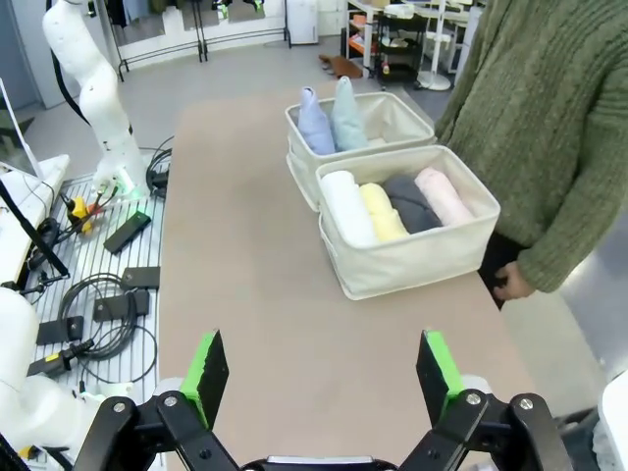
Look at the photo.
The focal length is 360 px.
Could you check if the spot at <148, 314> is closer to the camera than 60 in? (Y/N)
Y
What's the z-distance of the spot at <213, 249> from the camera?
approximately 27.3 in
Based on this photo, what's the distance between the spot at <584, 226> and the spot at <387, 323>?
approximately 14.6 in
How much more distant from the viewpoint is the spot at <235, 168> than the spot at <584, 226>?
approximately 15.9 in
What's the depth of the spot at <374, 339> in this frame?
approximately 22.2 in
